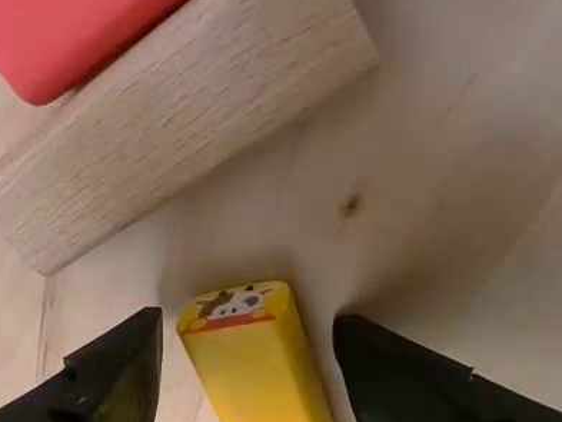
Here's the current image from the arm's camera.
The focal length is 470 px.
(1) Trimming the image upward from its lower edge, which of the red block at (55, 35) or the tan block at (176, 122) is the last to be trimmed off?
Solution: the red block
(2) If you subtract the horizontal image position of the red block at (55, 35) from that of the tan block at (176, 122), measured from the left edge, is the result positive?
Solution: yes
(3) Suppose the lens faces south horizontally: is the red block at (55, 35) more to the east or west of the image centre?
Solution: east
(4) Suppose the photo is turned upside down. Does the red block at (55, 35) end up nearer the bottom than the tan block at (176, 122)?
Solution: yes
